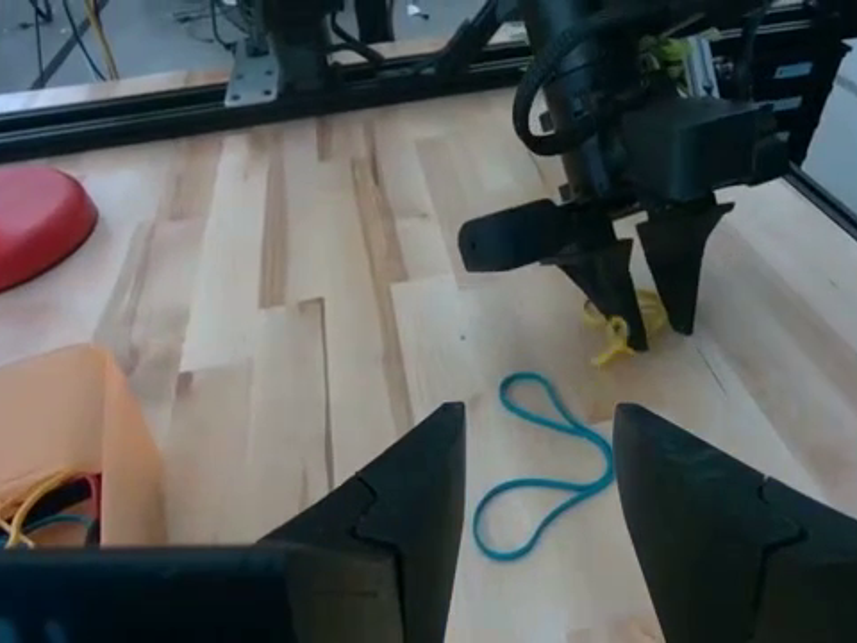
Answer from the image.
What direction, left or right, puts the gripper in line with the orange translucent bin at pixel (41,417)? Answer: left
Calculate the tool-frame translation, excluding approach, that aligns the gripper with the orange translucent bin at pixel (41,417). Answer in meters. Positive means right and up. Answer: [-0.221, -0.077]
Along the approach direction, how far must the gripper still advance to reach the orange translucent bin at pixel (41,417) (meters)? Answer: 0.141
